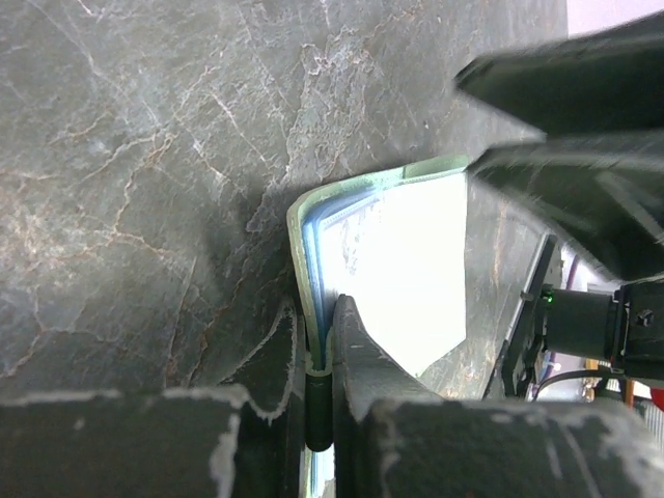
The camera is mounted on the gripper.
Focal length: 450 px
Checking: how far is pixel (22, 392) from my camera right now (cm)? about 9.0 cm
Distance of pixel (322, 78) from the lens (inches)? about 6.3 in
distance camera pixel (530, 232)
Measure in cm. about 42.3 cm
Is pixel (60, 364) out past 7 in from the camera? no
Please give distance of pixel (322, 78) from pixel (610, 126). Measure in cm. about 10.7 cm
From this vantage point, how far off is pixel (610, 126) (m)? about 0.165 m
